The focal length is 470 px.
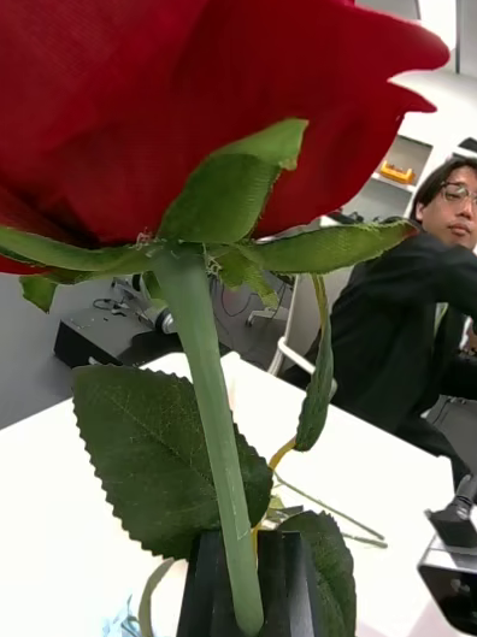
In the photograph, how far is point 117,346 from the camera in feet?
7.084

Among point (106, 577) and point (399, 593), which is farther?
point (399, 593)

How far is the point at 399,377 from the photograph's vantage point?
104.6 cm

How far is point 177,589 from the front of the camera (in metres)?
0.478

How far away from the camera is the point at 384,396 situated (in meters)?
1.052

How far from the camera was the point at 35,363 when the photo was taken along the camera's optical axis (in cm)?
219.7

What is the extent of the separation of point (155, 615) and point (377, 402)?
73.0 cm

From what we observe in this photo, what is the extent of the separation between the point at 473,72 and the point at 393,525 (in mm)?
5223

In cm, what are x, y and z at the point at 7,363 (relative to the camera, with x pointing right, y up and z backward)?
(-102.3, -19.7, -213.0)

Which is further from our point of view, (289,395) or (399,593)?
(289,395)

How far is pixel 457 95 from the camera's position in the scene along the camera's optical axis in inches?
183.85

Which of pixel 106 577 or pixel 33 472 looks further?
pixel 33 472

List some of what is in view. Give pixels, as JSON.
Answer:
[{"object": "green stem", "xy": [217, 429]}, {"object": "bloom", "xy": [149, 69]}]

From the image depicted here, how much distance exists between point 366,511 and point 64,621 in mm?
432

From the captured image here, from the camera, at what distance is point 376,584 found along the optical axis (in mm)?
559

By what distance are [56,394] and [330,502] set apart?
5.358 ft

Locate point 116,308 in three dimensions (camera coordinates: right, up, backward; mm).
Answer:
(-651, 54, -2554)

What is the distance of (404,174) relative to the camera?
15.584ft
